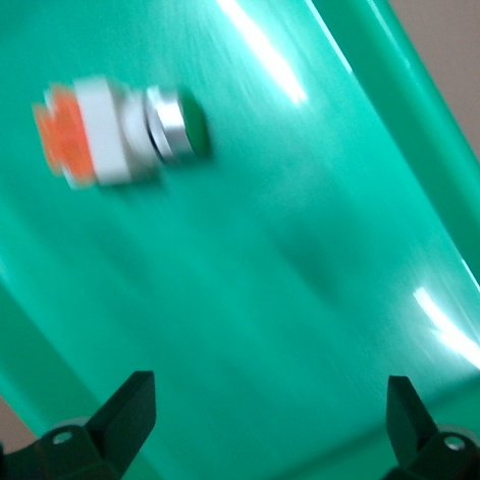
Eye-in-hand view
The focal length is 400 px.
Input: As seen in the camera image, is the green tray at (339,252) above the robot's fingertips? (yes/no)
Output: Yes.
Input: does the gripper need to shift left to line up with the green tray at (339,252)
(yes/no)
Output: No
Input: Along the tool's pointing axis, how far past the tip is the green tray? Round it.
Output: 0.04m from the fingertips.
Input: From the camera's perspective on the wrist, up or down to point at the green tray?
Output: Go up to aim at the green tray.
